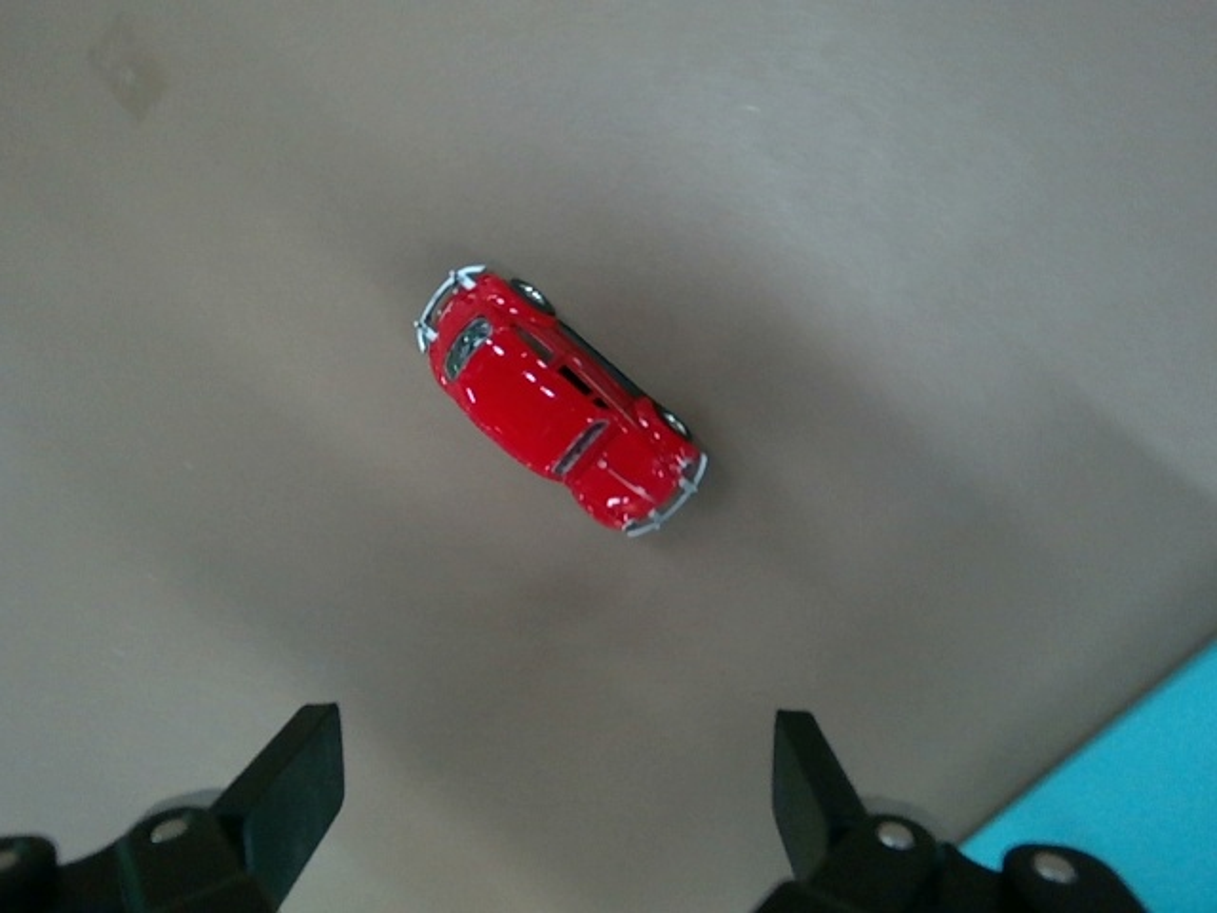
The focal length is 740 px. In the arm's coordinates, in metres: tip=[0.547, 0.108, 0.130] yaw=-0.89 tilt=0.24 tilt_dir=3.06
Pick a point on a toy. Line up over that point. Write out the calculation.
Toy: at (546, 398)
Spot straight below the gripper: (636, 519)
Error right in the image ≈ -0.026 m
Error up in the image ≈ 0.054 m
Image right, in the arm's axes = (cos(yaw), sin(yaw)) = (cos(-0.89), sin(-0.89)) = (0.629, -0.777)
Image up, in the arm's axes = (-sin(yaw), cos(yaw)) = (0.777, 0.629)
Move = error right * image right + error up * image up = -0.026 * (0.629, -0.777) + 0.054 * (0.777, 0.629) = (0.026, 0.054) m
New position = tip + move = (0.547, 0.108) + (0.026, 0.054) = (0.573, 0.162) m
Distance to move = sqrt(0.026^2 + 0.054^2) = 0.060 m
Lined up before the move (within 0.02 m)? 0.060 >= 0.02, so no
